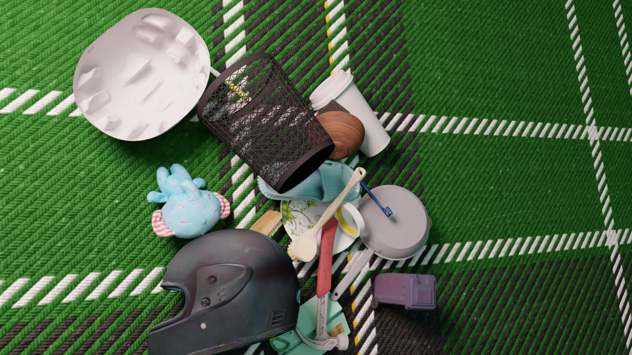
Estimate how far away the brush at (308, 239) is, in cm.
106.1
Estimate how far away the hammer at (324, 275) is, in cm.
107.4
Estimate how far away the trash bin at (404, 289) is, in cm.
112.7
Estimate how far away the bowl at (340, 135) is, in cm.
112.4
